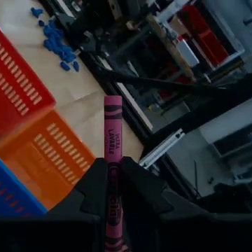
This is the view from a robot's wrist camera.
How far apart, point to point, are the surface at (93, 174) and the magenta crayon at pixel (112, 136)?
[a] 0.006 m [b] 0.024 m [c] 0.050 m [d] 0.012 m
b
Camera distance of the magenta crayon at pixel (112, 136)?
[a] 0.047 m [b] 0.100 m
b
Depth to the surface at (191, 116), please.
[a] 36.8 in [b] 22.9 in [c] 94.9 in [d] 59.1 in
b
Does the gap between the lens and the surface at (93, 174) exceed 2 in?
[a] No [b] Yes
b
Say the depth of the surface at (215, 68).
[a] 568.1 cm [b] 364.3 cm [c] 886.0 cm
b
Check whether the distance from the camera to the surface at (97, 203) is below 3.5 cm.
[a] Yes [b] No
b
